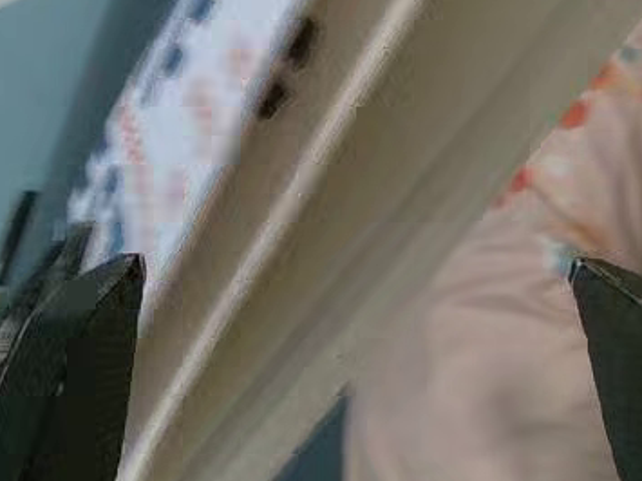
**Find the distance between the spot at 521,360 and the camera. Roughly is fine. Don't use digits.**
Five hundred fifty-four millimetres.

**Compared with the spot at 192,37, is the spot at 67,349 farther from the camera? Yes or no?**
No.

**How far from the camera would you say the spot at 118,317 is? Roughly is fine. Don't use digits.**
Ninety-seven millimetres.

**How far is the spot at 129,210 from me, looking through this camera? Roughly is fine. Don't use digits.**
One hundred seventy millimetres.

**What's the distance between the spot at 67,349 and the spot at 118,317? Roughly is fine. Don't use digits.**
Eighteen millimetres.

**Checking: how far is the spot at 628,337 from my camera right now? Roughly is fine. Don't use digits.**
Ninety-six millimetres.

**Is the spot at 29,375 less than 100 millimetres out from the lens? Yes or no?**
Yes.

